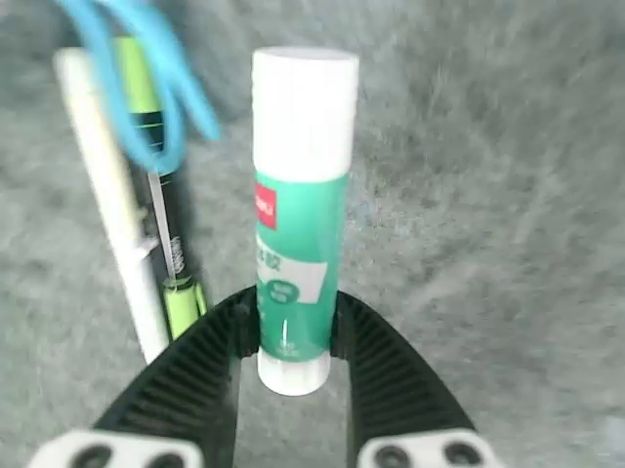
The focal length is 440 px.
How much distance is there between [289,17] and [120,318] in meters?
0.149

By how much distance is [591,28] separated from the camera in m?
0.150

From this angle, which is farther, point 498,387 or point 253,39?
point 498,387

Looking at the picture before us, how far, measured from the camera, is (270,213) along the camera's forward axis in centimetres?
9.8

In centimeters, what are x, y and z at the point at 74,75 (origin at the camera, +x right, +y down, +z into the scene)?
(-8.6, -5.6, 15.4)

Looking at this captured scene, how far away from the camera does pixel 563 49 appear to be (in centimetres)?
15.3

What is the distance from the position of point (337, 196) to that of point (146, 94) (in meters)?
0.098

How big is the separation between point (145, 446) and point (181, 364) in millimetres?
24

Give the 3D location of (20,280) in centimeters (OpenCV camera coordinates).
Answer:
(-13.4, 2.0, 19.6)

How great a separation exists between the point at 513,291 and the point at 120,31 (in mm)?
185

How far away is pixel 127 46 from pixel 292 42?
56 mm

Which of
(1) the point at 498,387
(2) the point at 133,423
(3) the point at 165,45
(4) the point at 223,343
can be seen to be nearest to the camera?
(2) the point at 133,423

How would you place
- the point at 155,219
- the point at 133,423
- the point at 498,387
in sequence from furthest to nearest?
the point at 498,387 → the point at 155,219 → the point at 133,423

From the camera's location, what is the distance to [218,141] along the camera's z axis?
0.556ft

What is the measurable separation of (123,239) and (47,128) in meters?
0.050

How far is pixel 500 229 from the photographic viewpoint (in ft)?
0.596

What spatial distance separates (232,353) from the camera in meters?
0.105

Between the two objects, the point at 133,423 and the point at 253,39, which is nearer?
the point at 133,423

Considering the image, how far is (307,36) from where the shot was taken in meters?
0.153

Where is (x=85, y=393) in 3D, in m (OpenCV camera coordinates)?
(-0.118, 0.080, 0.221)

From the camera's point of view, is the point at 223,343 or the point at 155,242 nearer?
the point at 223,343

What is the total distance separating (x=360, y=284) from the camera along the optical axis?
193 mm

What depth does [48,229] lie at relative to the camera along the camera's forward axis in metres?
0.186
